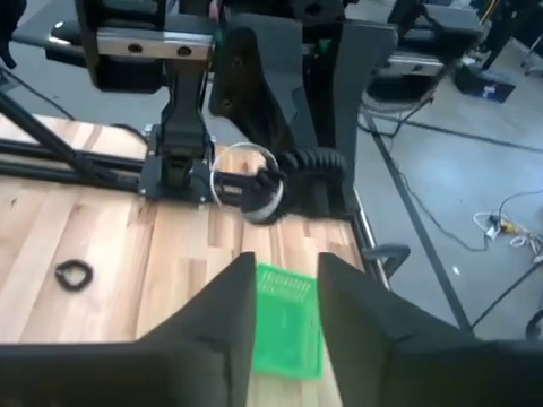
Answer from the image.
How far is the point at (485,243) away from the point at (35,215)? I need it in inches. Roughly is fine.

Approximately 96 in.

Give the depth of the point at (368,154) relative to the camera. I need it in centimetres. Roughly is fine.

It's about 265 cm away.

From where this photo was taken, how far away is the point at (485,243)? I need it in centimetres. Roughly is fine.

Maybe 230 cm.

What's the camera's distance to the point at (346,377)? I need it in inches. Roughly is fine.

Close to 3 in.

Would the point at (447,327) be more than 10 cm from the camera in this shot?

No

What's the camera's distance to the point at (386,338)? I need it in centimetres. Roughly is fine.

The depth is 6 cm.

